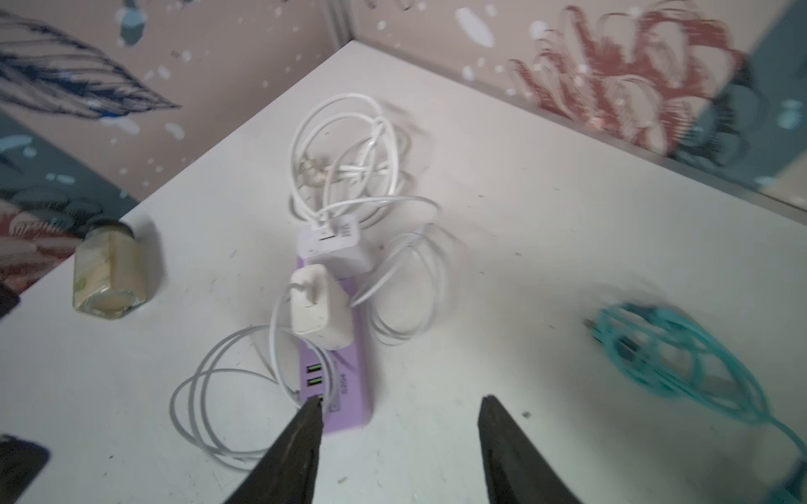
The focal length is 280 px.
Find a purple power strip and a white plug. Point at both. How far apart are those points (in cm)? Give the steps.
Purple power strip: pixel (349, 412), depth ~ 21.4 cm
White plug: pixel (320, 310), depth ~ 19.1 cm
Difference in the image plane ~ 7.8 cm
Depth difference = 21.4 - 19.1 = 2.3 cm
Straight-line distance = sqrt(difference in the image plane**2 + depth difference**2) = sqrt(7.8**2 + 2.3**2) = 8.1 cm
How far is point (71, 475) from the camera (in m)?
0.25
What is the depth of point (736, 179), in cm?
30.7
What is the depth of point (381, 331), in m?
0.27
